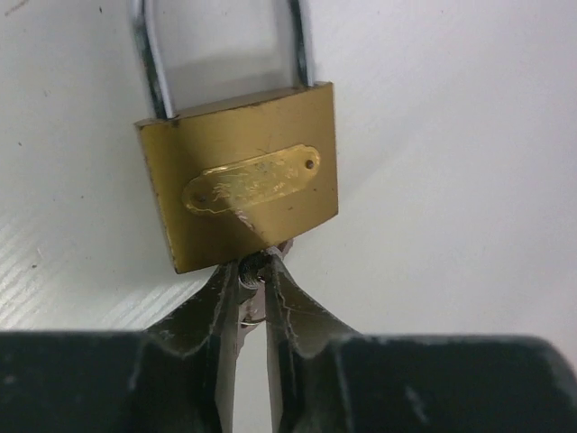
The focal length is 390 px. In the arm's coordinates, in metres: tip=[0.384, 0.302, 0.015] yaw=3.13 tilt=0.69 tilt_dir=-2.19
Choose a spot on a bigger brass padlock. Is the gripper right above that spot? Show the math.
Bigger brass padlock: at (242, 151)
Spot straight below the gripper: (244, 256)
Error right in the picture ≈ -0.007 m
Error up in the picture ≈ 0.044 m
Picture right, in the arm's axes = (cos(yaw), sin(yaw)) = (cos(3.13), sin(3.13)) = (-1.000, 0.012)
Picture up, in the arm's axes = (-sin(yaw), cos(yaw)) = (-0.012, -1.000)
Move = error right · picture right + error up · picture up = -0.007 · (-1.000, 0.012) + 0.044 · (-0.012, -1.000) = (0.006, -0.044) m
Goal = tip + move = (0.384, 0.302) + (0.006, -0.044) = (0.390, 0.258) m
Length of the move = √(0.006² + (-0.044)²) = 0.044 m
Lined up (within 0.02 m)? 0.044 ≥ 0.02, so no
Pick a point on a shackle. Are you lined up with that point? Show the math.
Shackle: at (143, 26)
Spot straight below the gripper: (244, 256)
Error right in the picture ≈ -0.032 m
Error up in the picture ≈ 0.081 m
Picture right, in the arm's axes = (cos(yaw), sin(yaw)) = (cos(3.13), sin(3.13)) = (-1.000, 0.012)
Picture up, in the arm's axes = (-sin(yaw), cos(yaw)) = (-0.012, -1.000)
Move = error right · picture right + error up · picture up = -0.032 · (-1.000, 0.012) + 0.081 · (-0.012, -1.000) = (0.031, -0.081) m
Goal = tip + move = (0.384, 0.302) + (0.031, -0.081) = (0.415, 0.221) m
Length of the move = √(0.031² + (-0.081)²) = 0.087 m
Lined up (within 0.02 m)? 0.087 ≥ 0.02, so no
